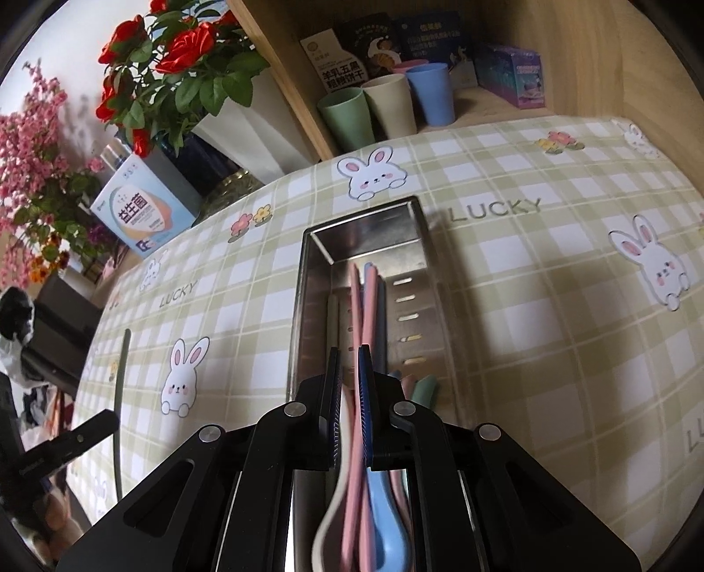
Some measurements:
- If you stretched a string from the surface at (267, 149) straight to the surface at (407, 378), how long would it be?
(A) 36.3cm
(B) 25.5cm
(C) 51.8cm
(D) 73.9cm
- A
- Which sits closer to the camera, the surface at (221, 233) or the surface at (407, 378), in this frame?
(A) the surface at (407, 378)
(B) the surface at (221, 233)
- A
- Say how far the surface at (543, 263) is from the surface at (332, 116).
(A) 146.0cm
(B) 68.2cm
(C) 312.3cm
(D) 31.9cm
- D
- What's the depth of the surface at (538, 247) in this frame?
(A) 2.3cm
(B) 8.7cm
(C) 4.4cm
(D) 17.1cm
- D
